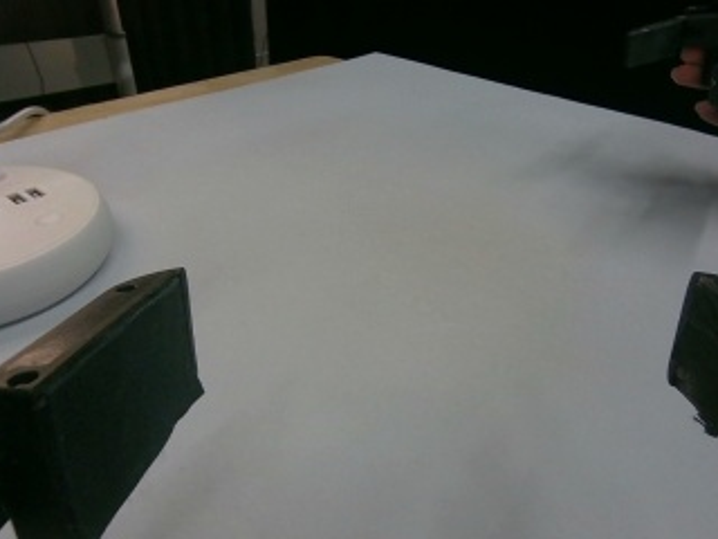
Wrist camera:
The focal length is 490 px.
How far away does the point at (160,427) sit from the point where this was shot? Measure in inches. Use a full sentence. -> The camera sees the point at (160,427) at a depth of 3 inches.
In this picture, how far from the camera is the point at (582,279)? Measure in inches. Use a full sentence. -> Looking through the camera, the point at (582,279) is about 11 inches away.
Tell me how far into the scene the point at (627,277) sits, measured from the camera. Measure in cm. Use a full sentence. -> Looking through the camera, the point at (627,277) is about 28 centimetres away.
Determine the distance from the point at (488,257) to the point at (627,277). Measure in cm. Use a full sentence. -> A straight line from the point at (488,257) to the point at (627,277) would be 8 centimetres long.
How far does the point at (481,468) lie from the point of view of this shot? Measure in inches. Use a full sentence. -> The camera is separated from the point at (481,468) by 7 inches.
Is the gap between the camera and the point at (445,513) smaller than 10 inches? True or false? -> true
